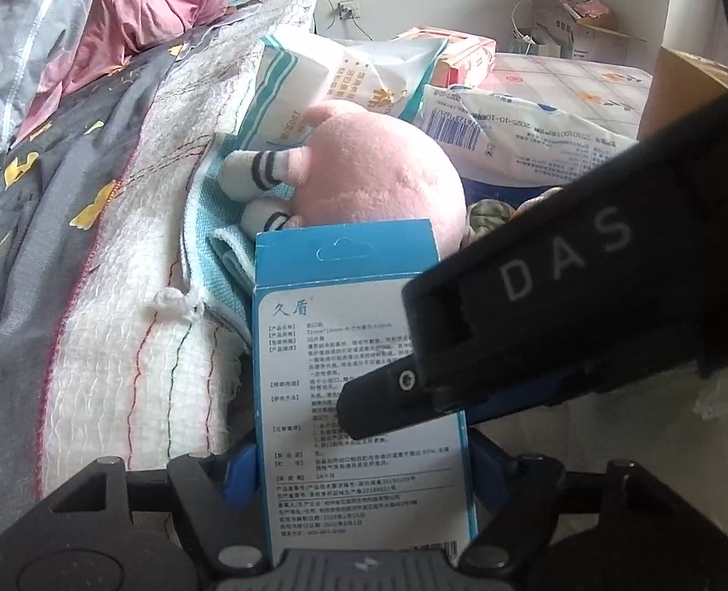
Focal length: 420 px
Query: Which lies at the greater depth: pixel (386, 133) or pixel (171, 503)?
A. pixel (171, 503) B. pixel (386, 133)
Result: B
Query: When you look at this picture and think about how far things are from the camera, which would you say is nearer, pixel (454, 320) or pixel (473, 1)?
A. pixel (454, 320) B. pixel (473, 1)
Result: A
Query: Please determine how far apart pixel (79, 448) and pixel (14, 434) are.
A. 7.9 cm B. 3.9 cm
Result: B
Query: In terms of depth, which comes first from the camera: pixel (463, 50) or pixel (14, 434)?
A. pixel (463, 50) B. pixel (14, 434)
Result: B
